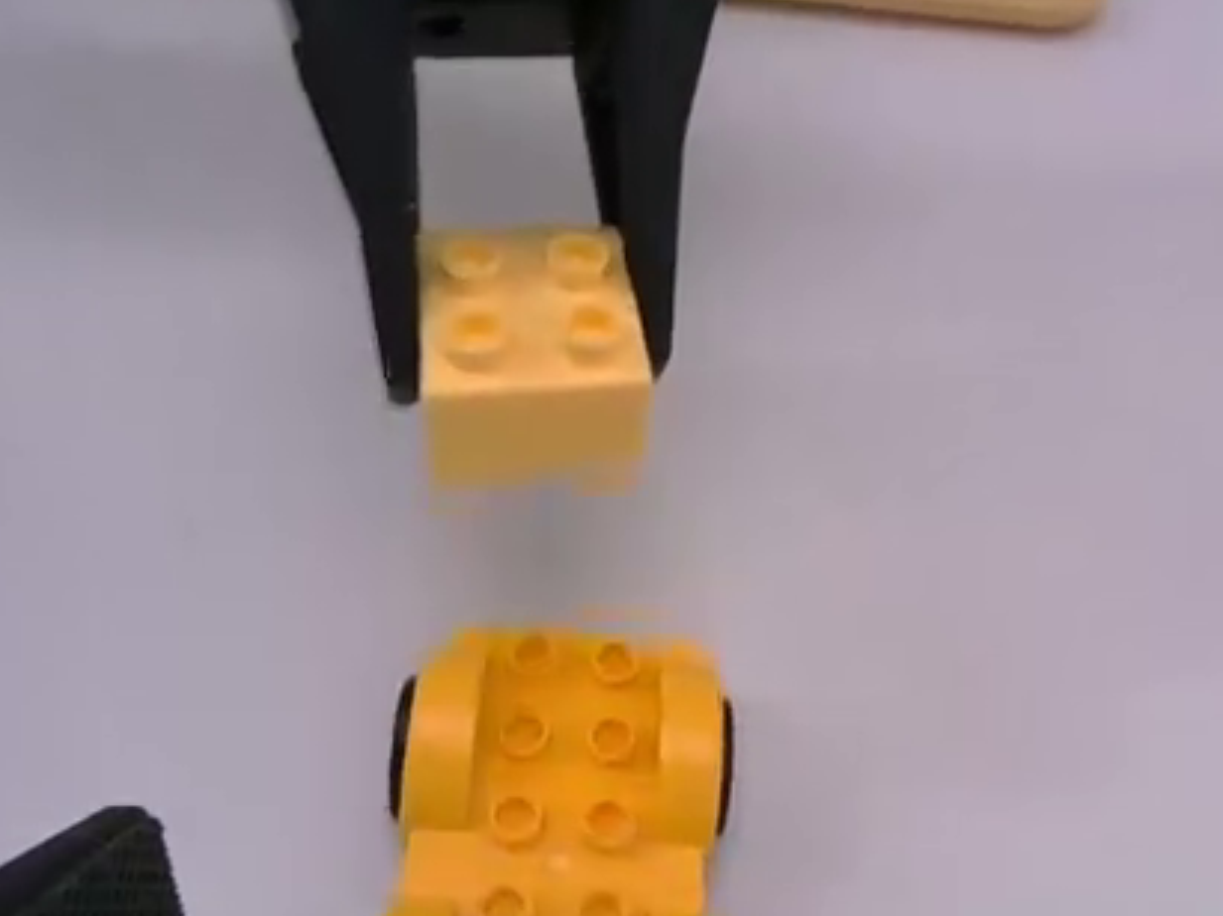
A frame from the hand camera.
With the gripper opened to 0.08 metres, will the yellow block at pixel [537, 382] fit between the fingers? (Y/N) Y
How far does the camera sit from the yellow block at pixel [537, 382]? Approx. 0.159 metres
